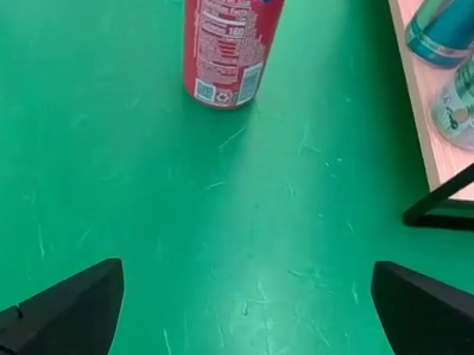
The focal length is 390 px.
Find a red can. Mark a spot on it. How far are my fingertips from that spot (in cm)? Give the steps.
Where the fingertips would meet: at (250, 276), depth ≈ 10.9 cm
Red can: at (231, 20), depth ≈ 24.3 cm
Ahead = object depth − fingertip depth = 24.3 − 10.9 = 13.4 cm
Right of the fingertips ≈ 0.1 cm
Down from the fingertips ≈ -13.9 cm
Straight-line distance = √(ahead² + right² + down²) = √(13.4² + 0.1² + (-13.9)²) = 19.3 cm
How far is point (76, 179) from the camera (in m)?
0.280
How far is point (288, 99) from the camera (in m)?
0.333
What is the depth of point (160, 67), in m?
0.333
